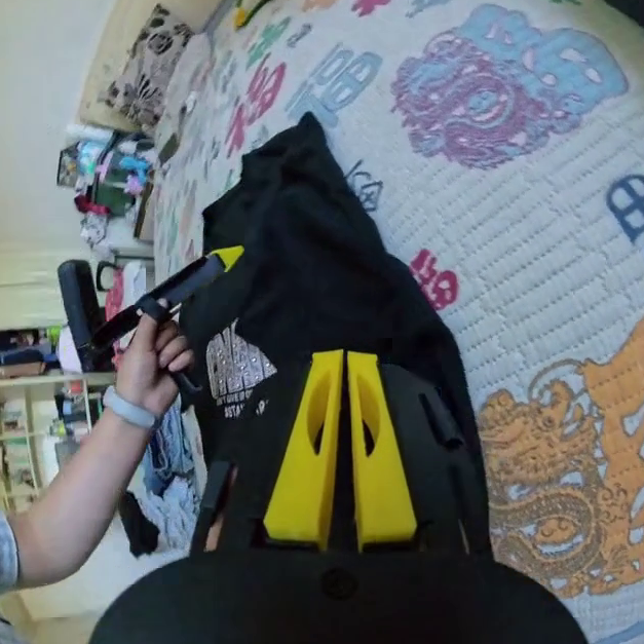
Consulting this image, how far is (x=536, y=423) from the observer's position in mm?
135

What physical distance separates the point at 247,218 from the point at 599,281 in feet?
1.31

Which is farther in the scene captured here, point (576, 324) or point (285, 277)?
point (285, 277)

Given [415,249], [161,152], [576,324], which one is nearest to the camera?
[576,324]

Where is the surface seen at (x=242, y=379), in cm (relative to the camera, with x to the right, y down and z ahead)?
(-11.7, 8.2, 41.0)

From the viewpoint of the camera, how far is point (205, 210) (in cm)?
49.8

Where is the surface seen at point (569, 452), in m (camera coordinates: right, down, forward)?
(0.144, 0.071, 0.116)

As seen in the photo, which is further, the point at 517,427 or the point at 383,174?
the point at 383,174

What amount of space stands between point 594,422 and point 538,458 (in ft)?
0.14

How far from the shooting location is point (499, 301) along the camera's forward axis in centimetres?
15.9

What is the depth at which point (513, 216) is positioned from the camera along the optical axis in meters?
0.15

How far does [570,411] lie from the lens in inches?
4.72

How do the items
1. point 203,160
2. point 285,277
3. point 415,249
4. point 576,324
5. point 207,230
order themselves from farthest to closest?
point 203,160
point 207,230
point 285,277
point 415,249
point 576,324

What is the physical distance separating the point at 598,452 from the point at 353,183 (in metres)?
0.28

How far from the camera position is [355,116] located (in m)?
0.26

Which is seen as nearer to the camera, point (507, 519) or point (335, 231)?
point (507, 519)

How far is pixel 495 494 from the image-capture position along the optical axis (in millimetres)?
147

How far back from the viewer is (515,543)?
129mm

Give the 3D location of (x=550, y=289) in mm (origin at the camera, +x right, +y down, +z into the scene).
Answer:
(131, -23, 135)

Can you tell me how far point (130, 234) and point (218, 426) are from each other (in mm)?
2015

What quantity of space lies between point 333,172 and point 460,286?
6.60 inches

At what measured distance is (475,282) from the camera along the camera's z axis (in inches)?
6.76

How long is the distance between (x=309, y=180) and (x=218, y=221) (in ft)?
0.83
